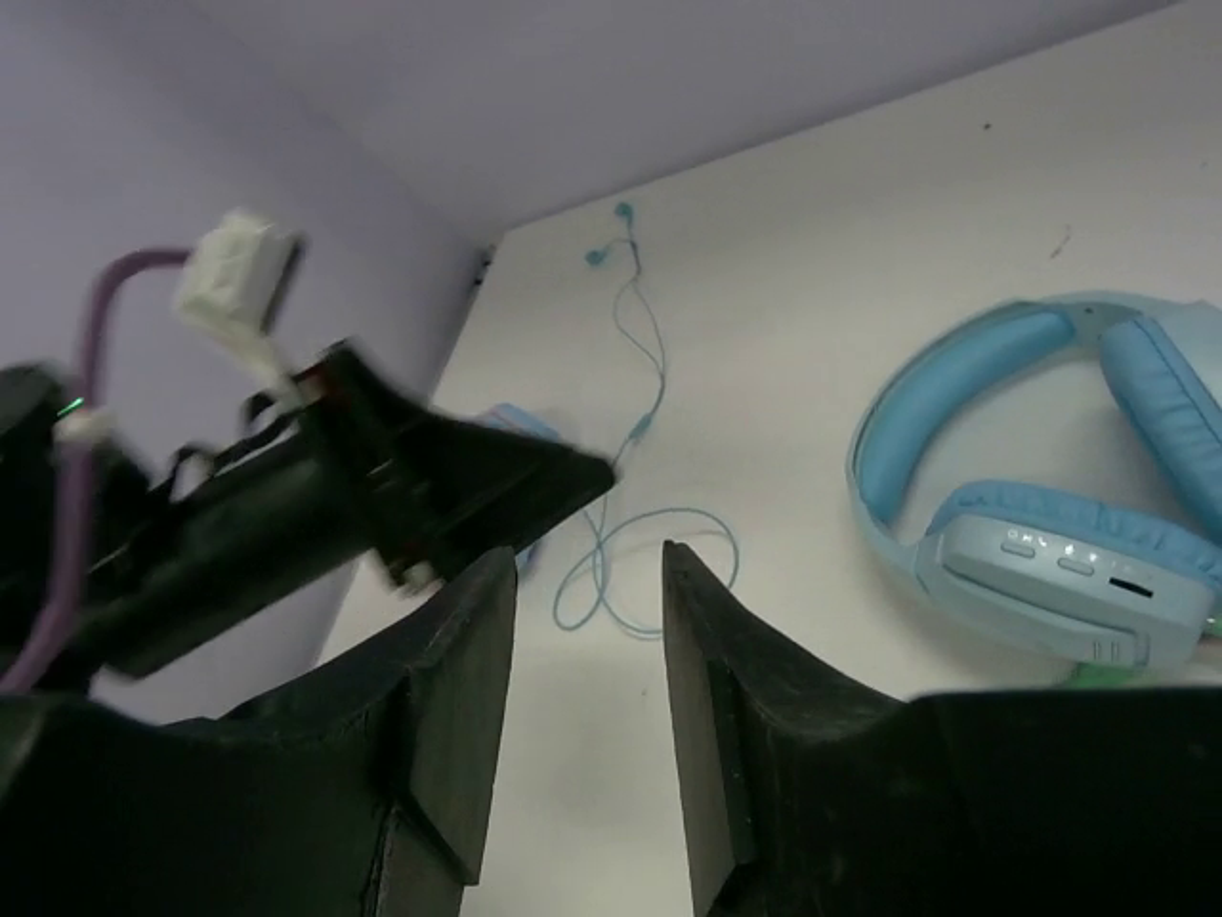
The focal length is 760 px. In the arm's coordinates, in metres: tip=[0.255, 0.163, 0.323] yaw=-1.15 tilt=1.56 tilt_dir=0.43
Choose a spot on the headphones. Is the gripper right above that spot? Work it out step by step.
Headphones: at (1054, 572)
Spot straight below the gripper: (1025, 839)
Gap right in the picture ≈ 0.061 m
Gap up in the picture ≈ 0.068 m
Picture right, in the arm's axes = (cos(yaw), sin(yaw)) = (cos(-1.15), sin(-1.15)) = (0.408, -0.913)
Picture up, in the arm's axes = (-sin(yaw), cos(yaw)) = (0.913, 0.408)
Move = gap right × picture right + gap up × picture up = 0.061 × (0.408, -0.913) + 0.068 × (0.913, 0.408) = (0.087, -0.028) m
Goal = tip + move = (0.255, 0.163) + (0.087, -0.028) = (0.342, 0.135) m
Distance to move = √(0.087² + (-0.028)²) = 0.091 m
Lined up (within 0.02 m)? 0.091 ≥ 0.02, so no
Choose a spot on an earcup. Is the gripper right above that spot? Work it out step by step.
Earcup: at (1152, 539)
Spot straight below the gripper: (1025, 839)
Gap right in the picture ≈ 0.095 m
Gap up in the picture ≈ 0.073 m
Picture right, in the arm's axes = (cos(yaw), sin(yaw)) = (cos(-1.15), sin(-1.15)) = (0.408, -0.913)
Picture up, in the arm's axes = (-sin(yaw), cos(yaw)) = (0.913, 0.408)
Move = gap right × picture right + gap up × picture up = 0.095 × (0.408, -0.913) + 0.073 × (0.913, 0.408) = (0.105, -0.057) m
Goal = tip + move = (0.255, 0.163) + (0.105, -0.057) = (0.360, 0.106) m
Distance to move = √(0.105² + (-0.057)²) = 0.119 m
Lined up (within 0.02 m)? 0.119 ≥ 0.02, so no
